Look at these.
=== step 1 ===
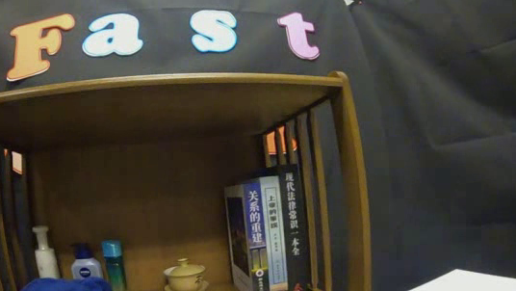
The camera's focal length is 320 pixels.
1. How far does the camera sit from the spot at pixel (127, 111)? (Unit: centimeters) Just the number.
47.7
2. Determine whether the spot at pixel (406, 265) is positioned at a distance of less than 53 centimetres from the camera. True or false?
false
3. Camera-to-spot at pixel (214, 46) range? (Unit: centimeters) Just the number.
117.4
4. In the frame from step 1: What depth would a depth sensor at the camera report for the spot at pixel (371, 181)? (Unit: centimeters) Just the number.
133.1
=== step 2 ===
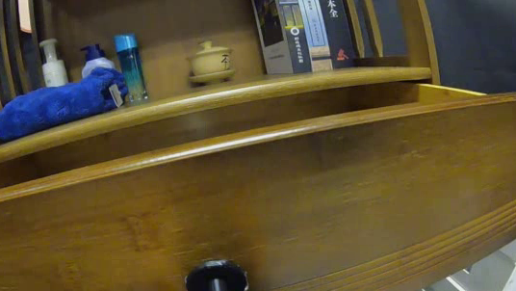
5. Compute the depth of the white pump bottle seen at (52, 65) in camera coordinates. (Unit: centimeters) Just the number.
52.3
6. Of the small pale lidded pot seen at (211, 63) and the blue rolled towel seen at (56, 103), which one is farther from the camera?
small pale lidded pot
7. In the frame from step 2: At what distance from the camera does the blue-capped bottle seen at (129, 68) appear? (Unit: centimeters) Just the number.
56.3
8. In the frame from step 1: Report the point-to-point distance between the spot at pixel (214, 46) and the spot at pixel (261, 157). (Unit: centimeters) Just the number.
63.4
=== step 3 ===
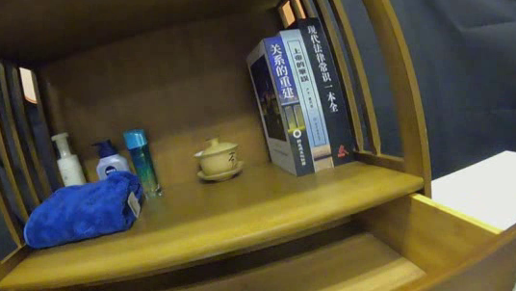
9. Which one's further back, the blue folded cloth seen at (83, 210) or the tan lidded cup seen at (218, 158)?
tan lidded cup
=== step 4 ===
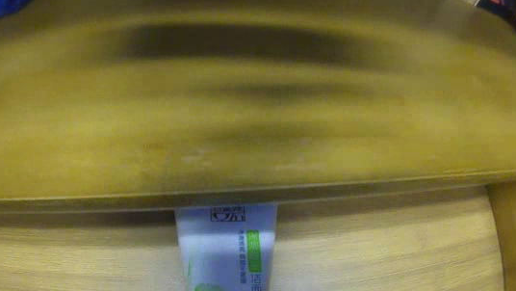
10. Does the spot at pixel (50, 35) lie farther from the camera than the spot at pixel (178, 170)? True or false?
true
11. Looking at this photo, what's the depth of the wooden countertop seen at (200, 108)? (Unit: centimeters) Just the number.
10.3
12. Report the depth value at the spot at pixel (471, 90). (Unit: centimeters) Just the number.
13.0
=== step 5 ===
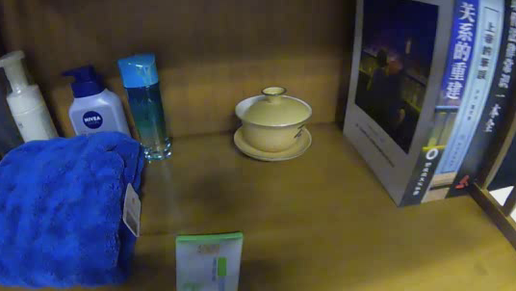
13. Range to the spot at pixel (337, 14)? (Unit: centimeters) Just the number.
38.9
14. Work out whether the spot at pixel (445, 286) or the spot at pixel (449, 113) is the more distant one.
spot at pixel (449, 113)
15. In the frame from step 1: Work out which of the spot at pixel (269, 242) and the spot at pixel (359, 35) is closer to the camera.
spot at pixel (269, 242)
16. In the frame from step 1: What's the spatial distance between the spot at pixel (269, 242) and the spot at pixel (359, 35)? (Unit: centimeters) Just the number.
149.9
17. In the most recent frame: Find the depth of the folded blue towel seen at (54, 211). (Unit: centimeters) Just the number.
22.9
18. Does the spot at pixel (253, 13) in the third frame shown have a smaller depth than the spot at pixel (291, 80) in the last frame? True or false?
false
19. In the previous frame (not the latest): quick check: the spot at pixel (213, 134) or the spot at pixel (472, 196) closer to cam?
spot at pixel (213, 134)
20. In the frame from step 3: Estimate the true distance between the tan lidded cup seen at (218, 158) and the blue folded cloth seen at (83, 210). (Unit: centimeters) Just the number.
27.4
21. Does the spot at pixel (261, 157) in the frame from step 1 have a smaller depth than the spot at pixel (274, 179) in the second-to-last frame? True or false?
false
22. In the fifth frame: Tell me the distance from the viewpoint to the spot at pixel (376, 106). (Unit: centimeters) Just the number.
35.0
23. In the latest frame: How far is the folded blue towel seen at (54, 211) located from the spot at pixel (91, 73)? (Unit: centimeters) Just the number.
19.5
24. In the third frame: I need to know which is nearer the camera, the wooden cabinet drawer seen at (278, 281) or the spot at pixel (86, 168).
wooden cabinet drawer seen at (278, 281)
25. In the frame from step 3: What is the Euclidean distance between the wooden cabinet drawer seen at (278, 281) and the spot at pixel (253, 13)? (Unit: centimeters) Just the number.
64.9
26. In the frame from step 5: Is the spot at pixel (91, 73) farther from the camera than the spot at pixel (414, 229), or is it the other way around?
spot at pixel (91, 73)
